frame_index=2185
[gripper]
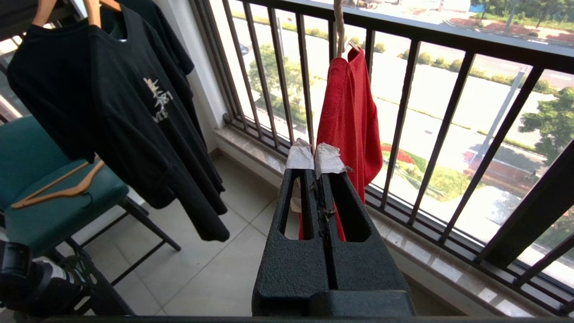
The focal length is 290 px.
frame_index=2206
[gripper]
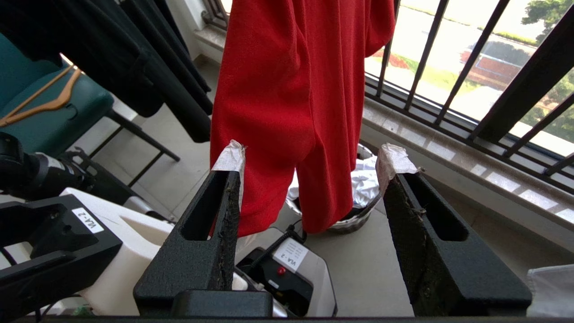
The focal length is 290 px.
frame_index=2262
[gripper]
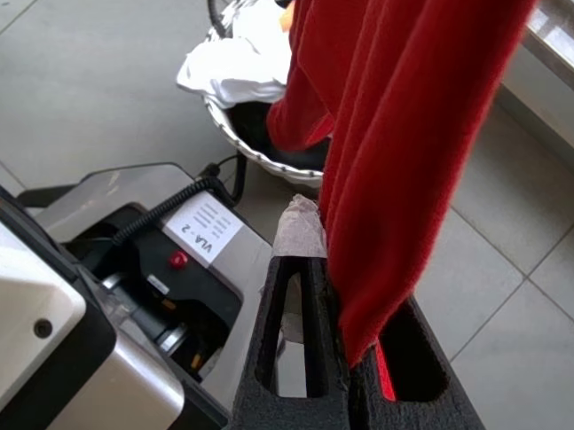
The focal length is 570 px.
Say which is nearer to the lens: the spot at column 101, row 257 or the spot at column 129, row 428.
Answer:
the spot at column 129, row 428
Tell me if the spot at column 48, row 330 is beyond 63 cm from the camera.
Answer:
no
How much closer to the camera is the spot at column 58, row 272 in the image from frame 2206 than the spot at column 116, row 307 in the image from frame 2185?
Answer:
34.1 cm
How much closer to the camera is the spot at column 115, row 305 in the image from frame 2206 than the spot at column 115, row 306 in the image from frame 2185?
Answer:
31.0 cm
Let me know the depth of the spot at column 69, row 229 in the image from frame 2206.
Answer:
roughly 26.3 cm
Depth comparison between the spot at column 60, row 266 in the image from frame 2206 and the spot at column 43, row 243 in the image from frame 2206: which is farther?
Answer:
the spot at column 43, row 243 in the image from frame 2206
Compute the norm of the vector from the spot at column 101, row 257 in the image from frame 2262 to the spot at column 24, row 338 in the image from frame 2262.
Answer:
roughly 67.7 cm
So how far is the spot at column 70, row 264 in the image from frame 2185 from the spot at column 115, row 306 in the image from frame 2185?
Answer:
roughly 16.1 cm
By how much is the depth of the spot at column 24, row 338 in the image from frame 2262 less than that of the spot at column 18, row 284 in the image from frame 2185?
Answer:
17.6 cm
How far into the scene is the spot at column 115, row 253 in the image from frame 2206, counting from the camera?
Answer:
roughly 25.8 cm
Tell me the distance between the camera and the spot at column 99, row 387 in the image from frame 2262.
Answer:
roughly 30.7 cm
